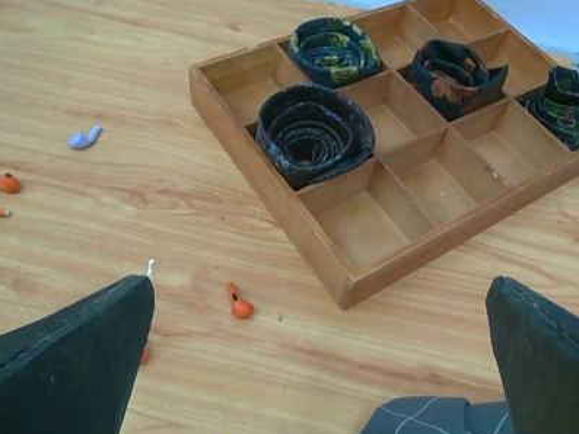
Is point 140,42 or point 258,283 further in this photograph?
point 140,42

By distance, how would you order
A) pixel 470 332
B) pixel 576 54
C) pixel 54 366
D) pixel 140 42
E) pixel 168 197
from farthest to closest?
pixel 576 54
pixel 140 42
pixel 168 197
pixel 470 332
pixel 54 366

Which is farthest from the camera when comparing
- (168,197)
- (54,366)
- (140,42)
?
(140,42)

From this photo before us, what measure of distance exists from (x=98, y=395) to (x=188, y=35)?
0.56m

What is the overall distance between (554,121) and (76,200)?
43.9 cm

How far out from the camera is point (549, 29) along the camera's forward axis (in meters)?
0.69

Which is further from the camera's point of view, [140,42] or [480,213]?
[140,42]

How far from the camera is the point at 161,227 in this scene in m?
0.48

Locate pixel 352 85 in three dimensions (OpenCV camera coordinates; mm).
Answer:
(59, -123, 527)

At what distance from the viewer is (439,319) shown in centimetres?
44.6

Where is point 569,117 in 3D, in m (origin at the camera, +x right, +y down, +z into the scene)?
(0.267, -0.096, 0.518)

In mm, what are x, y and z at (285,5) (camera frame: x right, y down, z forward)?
(-4, -252, 675)

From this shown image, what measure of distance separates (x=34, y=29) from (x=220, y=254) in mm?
337

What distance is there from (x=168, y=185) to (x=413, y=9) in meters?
0.33

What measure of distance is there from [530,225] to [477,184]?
66 mm

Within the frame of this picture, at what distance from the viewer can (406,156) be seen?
0.51 m

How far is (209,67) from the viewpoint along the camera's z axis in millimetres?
534

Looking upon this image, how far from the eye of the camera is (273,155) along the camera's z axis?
1.467ft

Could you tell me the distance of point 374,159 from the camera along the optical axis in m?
0.47

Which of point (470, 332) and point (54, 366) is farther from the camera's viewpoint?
point (470, 332)

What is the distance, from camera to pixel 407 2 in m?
0.62

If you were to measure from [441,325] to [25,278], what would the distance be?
0.32m

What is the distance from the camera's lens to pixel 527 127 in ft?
1.74
